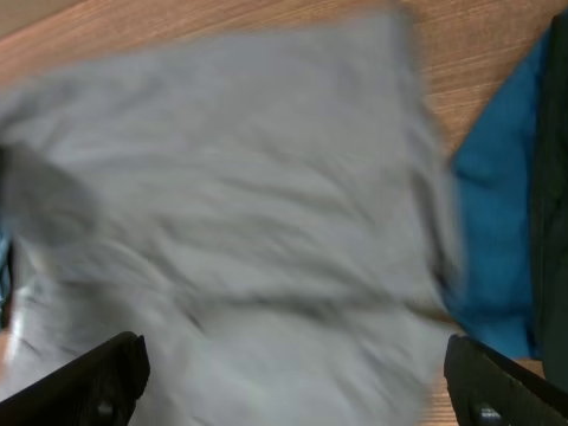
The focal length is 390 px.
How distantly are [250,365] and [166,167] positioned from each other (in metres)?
0.23

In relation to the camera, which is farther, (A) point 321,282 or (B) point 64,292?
(B) point 64,292

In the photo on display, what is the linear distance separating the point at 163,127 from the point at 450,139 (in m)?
0.30

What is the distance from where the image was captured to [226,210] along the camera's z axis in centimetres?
40.8

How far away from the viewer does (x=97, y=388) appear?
75 mm

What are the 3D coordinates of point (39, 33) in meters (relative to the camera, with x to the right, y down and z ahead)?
(-0.321, -0.236, 0.510)

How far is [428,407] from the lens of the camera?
0.33m

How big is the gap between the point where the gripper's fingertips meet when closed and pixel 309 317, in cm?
28.7

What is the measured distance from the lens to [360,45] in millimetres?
368

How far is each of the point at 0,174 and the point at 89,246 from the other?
0.14 meters

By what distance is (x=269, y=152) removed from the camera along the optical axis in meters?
0.40

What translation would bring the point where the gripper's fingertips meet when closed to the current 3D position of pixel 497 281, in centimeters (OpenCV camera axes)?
(17.4, 2.2, 21.5)

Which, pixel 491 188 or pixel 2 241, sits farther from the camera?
pixel 2 241

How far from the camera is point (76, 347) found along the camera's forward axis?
1.531 feet

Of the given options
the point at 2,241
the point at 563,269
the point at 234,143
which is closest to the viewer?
the point at 563,269

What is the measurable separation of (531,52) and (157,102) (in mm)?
375

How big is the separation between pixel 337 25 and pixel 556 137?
0.726 feet

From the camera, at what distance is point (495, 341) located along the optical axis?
0.31m

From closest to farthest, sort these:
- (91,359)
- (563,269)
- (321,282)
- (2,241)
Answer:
(91,359)
(563,269)
(321,282)
(2,241)

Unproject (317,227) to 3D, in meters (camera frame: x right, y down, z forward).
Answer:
(0.033, 0.014, 0.375)

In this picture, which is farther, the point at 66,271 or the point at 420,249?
the point at 66,271

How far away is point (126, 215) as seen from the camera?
451 millimetres

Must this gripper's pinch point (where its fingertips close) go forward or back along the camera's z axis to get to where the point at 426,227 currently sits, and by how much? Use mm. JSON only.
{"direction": "forward", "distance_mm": 244}

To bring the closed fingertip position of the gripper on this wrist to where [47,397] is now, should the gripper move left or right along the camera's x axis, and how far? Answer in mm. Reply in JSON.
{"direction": "left", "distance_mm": 40}

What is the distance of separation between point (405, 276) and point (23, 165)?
49.6cm

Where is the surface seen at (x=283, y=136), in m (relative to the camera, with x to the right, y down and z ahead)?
(0.000, -0.078, 0.390)

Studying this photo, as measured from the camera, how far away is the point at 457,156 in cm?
33.0
